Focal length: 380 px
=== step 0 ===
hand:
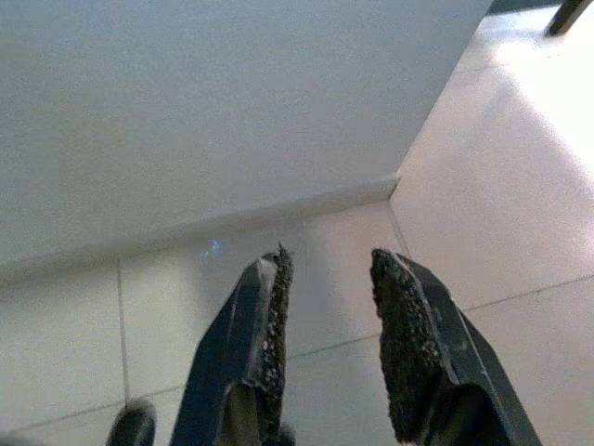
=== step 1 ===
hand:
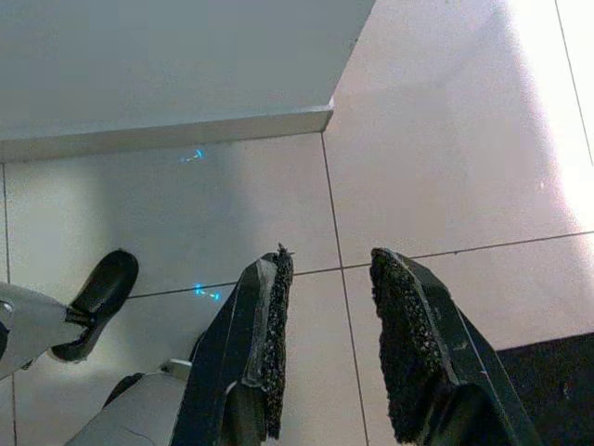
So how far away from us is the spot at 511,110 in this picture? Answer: about 830 mm
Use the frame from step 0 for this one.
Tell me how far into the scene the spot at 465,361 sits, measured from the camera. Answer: about 70 mm
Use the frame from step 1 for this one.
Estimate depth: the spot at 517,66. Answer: about 857 mm
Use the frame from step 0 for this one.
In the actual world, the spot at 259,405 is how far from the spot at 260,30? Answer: about 370 mm
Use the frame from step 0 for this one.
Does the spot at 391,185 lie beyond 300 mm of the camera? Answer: yes
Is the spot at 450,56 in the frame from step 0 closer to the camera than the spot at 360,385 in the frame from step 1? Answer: yes
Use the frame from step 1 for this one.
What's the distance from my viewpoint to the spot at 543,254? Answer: about 761 mm
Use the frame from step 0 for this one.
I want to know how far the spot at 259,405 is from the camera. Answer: about 70 mm
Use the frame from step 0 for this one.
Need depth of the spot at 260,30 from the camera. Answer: about 367 mm
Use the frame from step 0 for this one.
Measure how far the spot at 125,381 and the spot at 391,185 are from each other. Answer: about 621 mm
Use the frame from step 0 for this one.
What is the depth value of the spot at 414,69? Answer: about 473 mm
